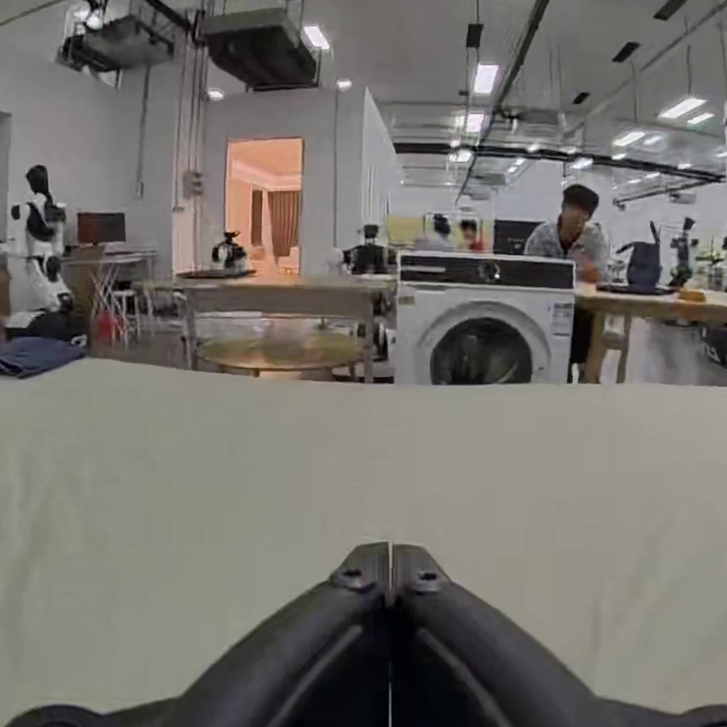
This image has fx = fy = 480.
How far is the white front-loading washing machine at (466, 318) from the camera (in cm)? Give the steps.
Actual size ≈ 58.1 cm
Edges: (396, 317), (572, 321)
Apparent size = √((572 − 396)² + (321 − 317)²) = 176 px
Distance from the camera = focal length × actual size ÷ apparent size = 480 × 58.1 ÷ 176 = 158.5 cm
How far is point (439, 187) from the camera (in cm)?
814.7
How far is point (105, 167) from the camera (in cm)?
518.4
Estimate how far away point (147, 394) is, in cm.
89.1
